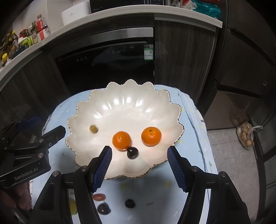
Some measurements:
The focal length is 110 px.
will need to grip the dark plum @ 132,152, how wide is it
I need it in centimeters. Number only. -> 2.5
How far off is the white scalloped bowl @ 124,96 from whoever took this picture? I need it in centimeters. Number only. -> 33.2
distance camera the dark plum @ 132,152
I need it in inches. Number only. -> 8.8
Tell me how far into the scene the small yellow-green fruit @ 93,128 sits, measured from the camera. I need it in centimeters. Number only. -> 27.3
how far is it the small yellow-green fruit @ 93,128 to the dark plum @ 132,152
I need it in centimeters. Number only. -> 13.1
